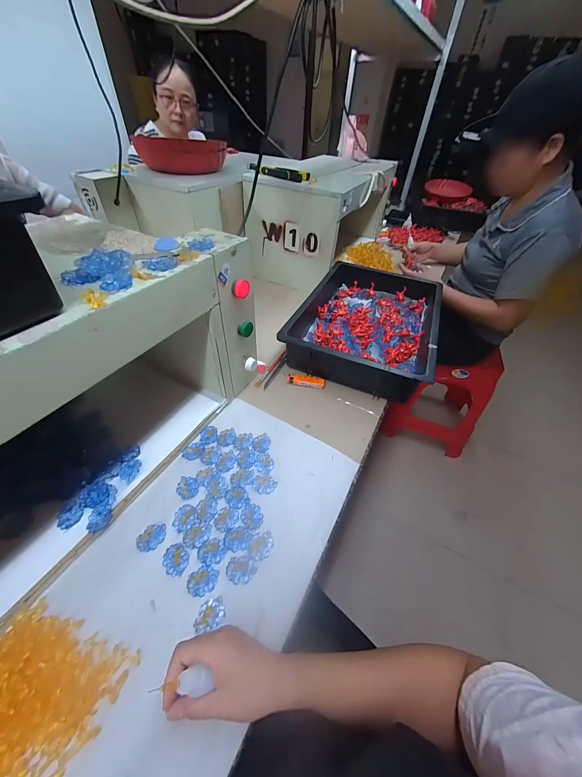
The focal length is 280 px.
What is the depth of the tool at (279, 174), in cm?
75.4
